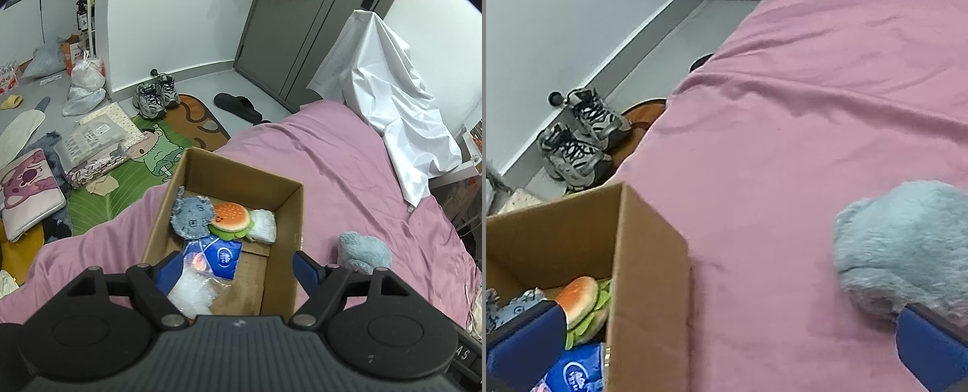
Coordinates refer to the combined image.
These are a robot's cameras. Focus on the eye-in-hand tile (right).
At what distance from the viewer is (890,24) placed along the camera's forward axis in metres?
0.439

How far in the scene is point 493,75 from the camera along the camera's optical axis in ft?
3.992

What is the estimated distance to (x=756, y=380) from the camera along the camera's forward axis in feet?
0.956

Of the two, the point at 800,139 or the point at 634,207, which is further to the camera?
the point at 800,139

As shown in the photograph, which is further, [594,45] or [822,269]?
[594,45]

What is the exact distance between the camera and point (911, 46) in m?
0.411

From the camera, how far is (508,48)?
48.14 inches

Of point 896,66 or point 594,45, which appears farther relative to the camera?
point 594,45

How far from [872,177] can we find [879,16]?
194 millimetres

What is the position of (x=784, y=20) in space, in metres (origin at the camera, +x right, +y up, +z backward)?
(0.059, 0.178, -0.504)

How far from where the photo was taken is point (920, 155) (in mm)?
341

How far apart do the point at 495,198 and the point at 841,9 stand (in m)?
1.144

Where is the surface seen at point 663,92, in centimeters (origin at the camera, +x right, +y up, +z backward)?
(-17.1, 27.7, -137.3)

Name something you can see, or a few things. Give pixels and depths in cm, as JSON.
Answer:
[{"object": "fluffy grey-blue plush", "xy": [919, 252], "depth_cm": 22.5}, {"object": "box", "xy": [647, 272], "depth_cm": 28.5}]

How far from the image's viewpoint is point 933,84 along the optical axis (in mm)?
374

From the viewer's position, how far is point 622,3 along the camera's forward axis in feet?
4.747

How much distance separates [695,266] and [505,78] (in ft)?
3.609

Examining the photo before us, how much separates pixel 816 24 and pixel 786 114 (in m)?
0.120
